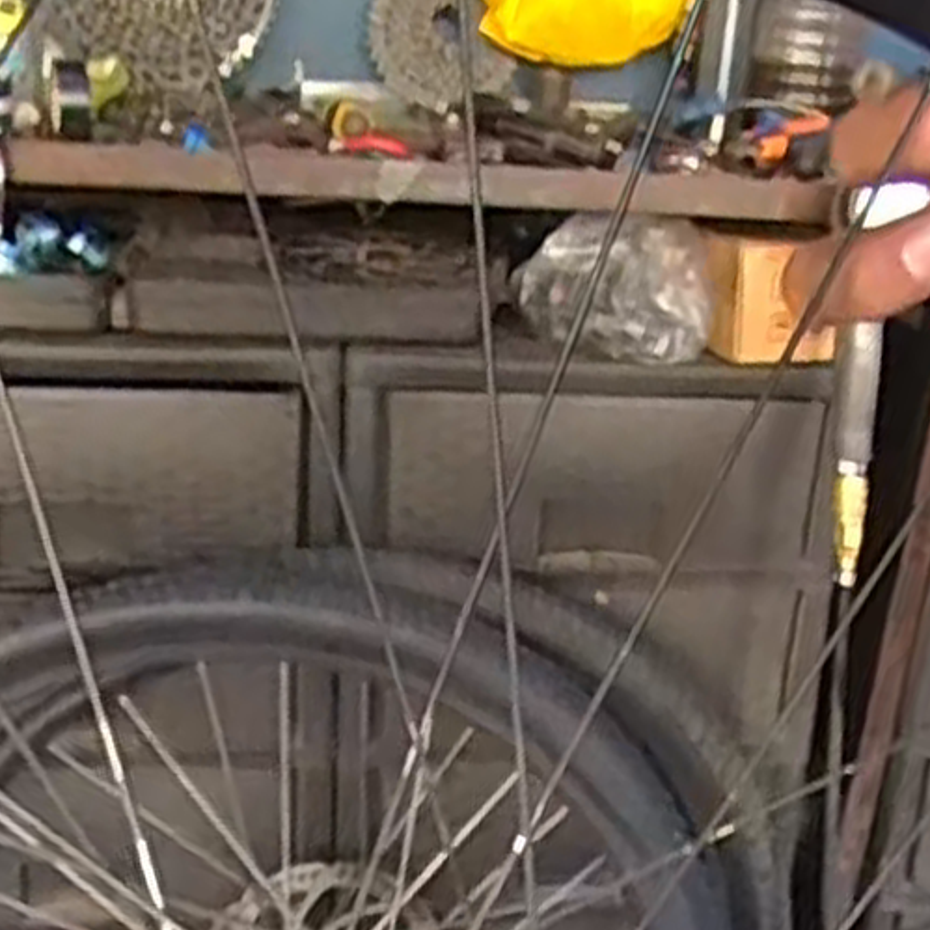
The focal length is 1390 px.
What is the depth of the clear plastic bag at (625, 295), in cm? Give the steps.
Opposite edges: (514, 289), (710, 290)
Physical size ~ 13.7 cm
Size in pixels = sqrt((710 - 514)**2 + (290 - 289)**2) = 196 px
Depth = focal length * physical size / size in pixels = 1390 * 13.7 / 196 = 97.2 cm
